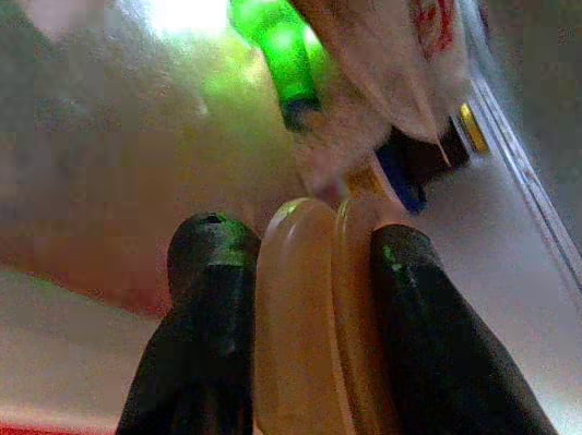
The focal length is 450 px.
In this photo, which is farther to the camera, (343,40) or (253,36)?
(253,36)

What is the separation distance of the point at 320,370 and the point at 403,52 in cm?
23.8

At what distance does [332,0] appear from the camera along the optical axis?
251mm

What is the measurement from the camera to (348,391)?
66 millimetres

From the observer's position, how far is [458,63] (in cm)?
35.1

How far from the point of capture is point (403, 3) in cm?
25.5

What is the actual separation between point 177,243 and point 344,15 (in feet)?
0.673

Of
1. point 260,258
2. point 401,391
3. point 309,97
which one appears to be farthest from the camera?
point 309,97

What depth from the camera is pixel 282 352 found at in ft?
0.236

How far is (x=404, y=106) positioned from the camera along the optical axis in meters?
0.272

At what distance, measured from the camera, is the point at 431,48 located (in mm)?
324

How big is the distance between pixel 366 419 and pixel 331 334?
0.014 m

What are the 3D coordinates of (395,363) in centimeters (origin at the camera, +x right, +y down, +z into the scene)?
(1.6, 2.2, 6.6)

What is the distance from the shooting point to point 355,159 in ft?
1.238

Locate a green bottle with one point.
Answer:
[273, 34]

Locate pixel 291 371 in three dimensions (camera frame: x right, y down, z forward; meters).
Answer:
(0.000, 0.024, 0.070)

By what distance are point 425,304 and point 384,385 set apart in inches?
0.54

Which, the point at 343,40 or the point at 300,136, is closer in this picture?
the point at 343,40
